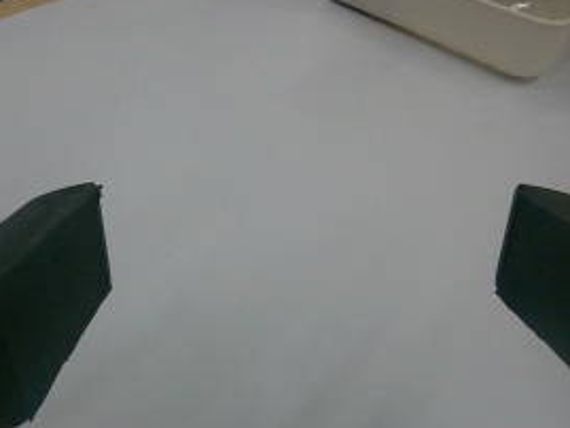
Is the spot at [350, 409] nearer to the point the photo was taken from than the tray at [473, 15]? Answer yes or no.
yes
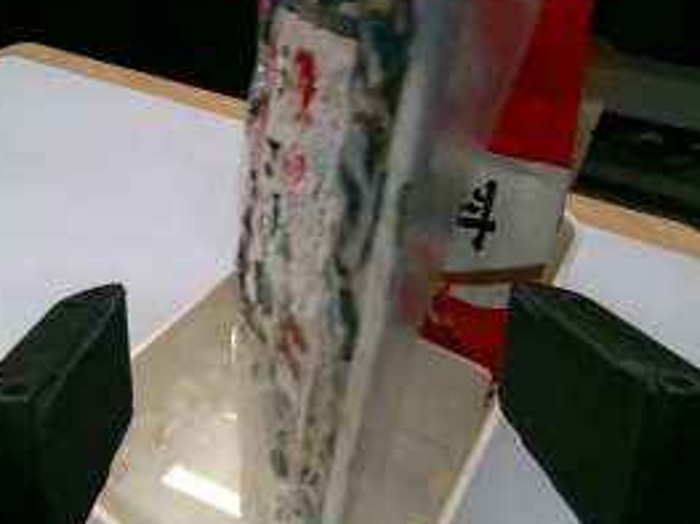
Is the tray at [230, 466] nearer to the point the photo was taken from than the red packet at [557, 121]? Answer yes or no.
no
